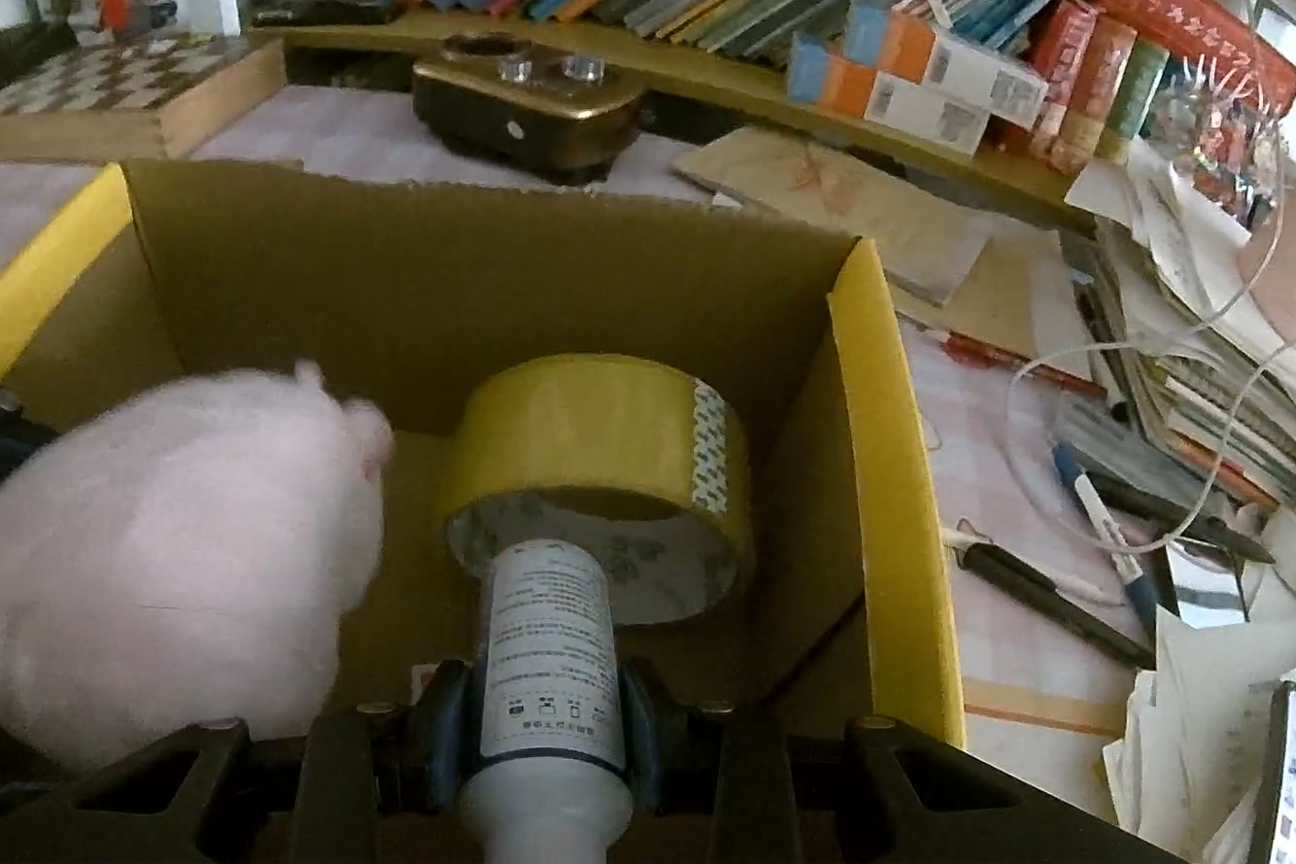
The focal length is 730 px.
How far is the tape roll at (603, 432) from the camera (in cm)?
19.2
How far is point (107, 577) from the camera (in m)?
0.10
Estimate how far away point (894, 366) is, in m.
0.15
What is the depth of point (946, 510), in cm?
26.7
